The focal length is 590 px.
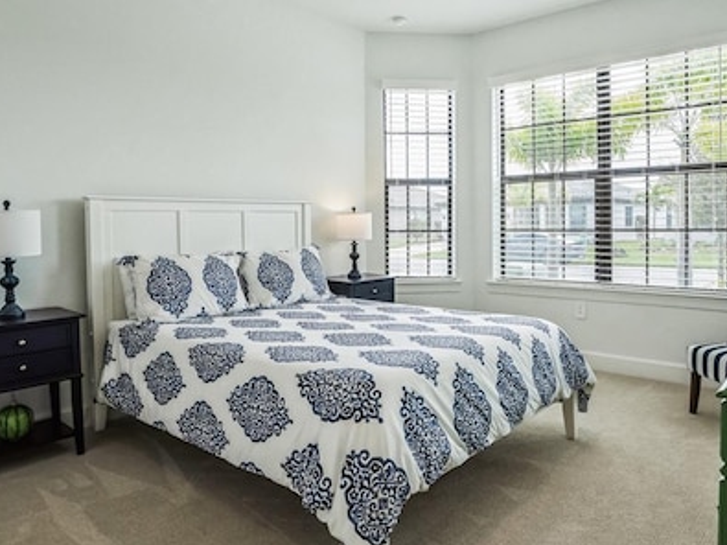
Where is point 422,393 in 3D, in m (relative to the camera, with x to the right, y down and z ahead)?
(0.22, 0.44, 2.18)

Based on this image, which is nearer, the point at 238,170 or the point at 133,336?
the point at 133,336

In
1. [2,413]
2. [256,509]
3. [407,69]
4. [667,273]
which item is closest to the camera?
[256,509]

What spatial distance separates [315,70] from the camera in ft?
15.6

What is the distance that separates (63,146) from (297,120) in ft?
5.86

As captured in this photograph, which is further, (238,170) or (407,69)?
(407,69)

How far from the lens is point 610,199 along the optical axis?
4500 mm

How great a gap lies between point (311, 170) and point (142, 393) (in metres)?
2.37

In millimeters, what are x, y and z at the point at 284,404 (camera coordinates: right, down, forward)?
(-294, 490, 2268)

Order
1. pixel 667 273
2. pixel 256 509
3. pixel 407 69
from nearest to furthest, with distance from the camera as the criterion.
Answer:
pixel 256 509, pixel 667 273, pixel 407 69

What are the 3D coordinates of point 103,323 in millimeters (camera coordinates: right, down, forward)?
(-1501, 284, 3507)

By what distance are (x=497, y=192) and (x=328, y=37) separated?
198 cm

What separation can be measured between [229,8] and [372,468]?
345 centimetres

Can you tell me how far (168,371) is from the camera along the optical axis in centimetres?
288

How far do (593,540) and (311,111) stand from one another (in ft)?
12.0

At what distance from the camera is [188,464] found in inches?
120

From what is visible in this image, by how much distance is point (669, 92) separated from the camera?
13.6 ft

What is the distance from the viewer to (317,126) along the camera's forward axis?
4.80 m

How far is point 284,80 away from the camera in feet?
14.9

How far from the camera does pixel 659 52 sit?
4.10 metres

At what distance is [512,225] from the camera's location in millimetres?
5098

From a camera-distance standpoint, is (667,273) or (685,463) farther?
(667,273)

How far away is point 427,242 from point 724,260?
2348 millimetres
